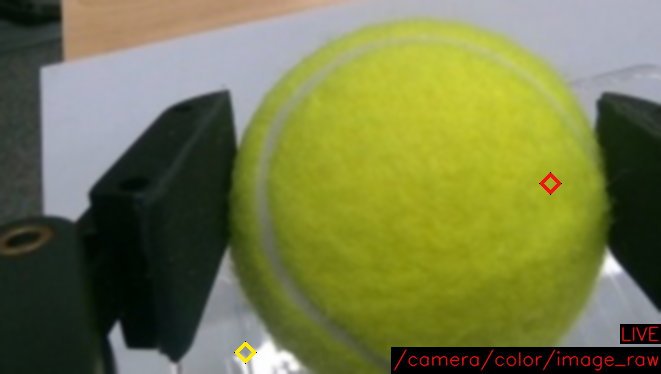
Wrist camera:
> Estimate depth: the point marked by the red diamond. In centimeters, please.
8.6 cm
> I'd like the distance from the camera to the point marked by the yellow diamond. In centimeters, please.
20.1 cm
